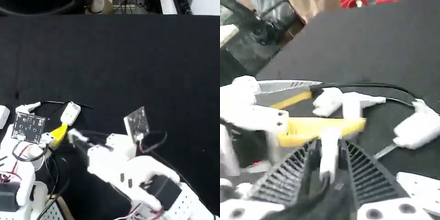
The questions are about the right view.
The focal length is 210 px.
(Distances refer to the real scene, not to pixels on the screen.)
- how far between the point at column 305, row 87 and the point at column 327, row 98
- 157 millimeters.
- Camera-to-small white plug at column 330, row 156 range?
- 119 millimeters.
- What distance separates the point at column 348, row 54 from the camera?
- 409 millimeters.
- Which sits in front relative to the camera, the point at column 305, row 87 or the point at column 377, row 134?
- The point at column 305, row 87.
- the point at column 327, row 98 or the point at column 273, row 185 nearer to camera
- The point at column 273, row 185.
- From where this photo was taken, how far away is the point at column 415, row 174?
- 224 millimeters.
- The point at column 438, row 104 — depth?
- 254 millimeters.
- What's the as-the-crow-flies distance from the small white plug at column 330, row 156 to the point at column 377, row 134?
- 169 millimeters.
